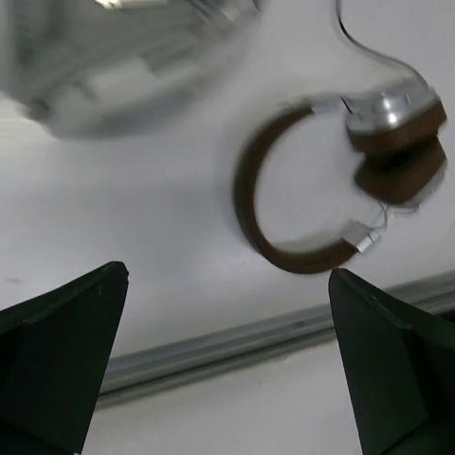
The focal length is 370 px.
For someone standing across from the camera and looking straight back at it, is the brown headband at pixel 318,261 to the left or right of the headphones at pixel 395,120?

right

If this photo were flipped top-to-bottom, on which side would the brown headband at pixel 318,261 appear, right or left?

right

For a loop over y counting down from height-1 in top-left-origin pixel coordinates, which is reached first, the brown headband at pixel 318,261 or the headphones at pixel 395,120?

the brown headband

